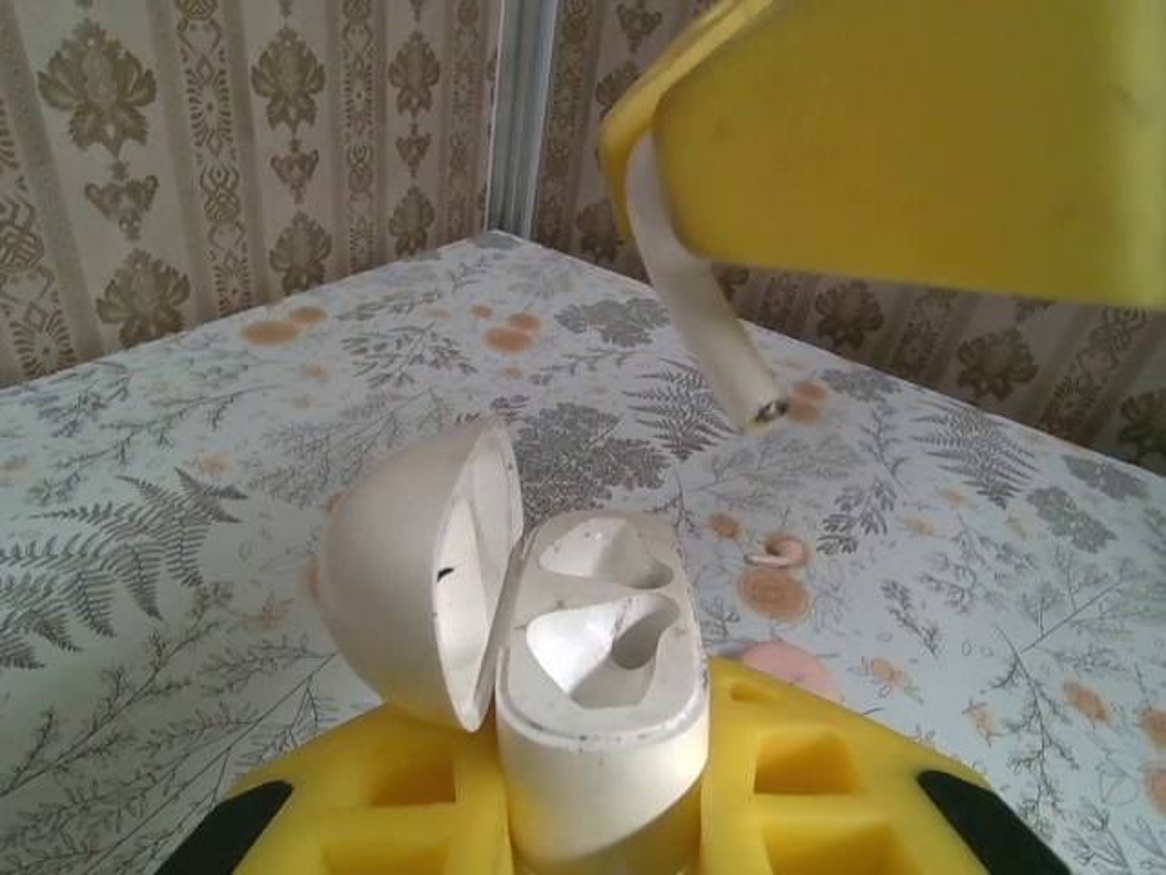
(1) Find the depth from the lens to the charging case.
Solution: 0.065 metres
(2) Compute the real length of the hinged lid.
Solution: 0.030 metres
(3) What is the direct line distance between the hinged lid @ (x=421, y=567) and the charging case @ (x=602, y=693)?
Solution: 0.020 metres
